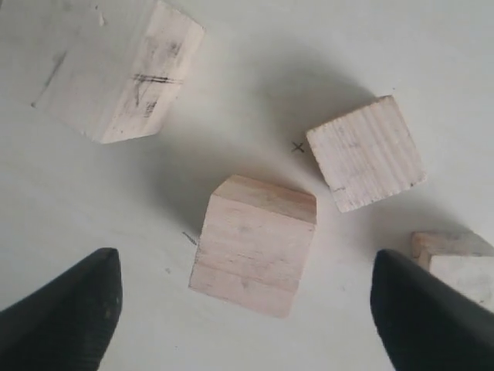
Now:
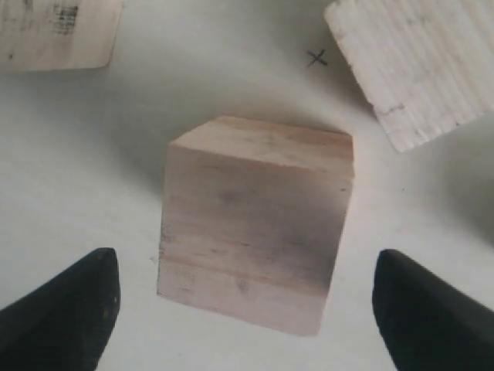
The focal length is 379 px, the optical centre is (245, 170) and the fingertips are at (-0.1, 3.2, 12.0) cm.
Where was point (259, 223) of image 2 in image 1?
[260, 246]
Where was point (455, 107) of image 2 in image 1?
[371, 192]
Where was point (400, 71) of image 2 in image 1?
[344, 170]
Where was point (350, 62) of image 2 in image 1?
[318, 161]
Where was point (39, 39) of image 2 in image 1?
[135, 121]
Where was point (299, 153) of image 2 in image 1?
[286, 206]
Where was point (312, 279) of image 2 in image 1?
[288, 282]
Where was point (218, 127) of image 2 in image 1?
[234, 184]
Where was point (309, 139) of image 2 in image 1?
[291, 198]
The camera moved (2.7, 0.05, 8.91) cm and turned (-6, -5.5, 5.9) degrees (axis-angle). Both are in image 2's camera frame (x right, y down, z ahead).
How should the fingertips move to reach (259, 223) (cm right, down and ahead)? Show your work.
In image 1: (260, 246)
Lens distortion: small
Without the rotation = (260, 246) rotated by (6, 5.5, -5.9) degrees = (302, 202)
Parallax in x = 302 - 259 = 43 px
Pixels from centre = 302 - 245 = 57 px
Depth = (focal length · move right - pixels from centre · move ahead) / parallax = (379 · 2.7 - 57 · 8.91) / 43 = (1023.3 - 507.87) / 43 = 515.43 / 43 = 12.0 cm
Right of the camera = (x - centre x) · depth / focal length = (259 - 245) · 12.0 / 379 = 0.4 cm
Down from the camera = (y - centre y) · depth / focal length = (223 - 170) · 12.0 / 379 = 1.7 cm
From the fingertips = (right, down, depth) - fingertips = (0.4, 1.7, 12.0) - (-0.1, 3.2, 12.0) = (0.5, -1.5, 0.0) cm
Between the fingers? maybe
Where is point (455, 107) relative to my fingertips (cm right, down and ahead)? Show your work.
In image 1: (371, 192)
Lens distortion: small
Without the rotation = (371, 192) rotated by (6, 5.5, -5.9) degrees = (413, 137)
Parallax in x = 413 - 455 = -42 px
Pixels from centre = 413 - 245 = 168 px
Depth = (focal length · move right - pixels from centre · move ahead) / parallax = (379 · 2.7 - 168 · 8.91) / (-42) = (1023.3 - 1496.88) / (-42) = -473.58 / (-42) = 11.3 cm
Right of the camera = (x - centre x) · depth / focal length = (455 - 245) · 11.3 / 379 = 6.3 cm
Down from the camera = (y - centre y) · depth / focal length = (107 - 170) · 11.3 / 379 = -1.9 cm
From the fingertips = (right, down, depth) - fingertips = (6.3, -1.9, 11.3) - (-0.1, 3.2, 12.0) = (6.4, -5.1, -0.7) cm
Between the fingers? no
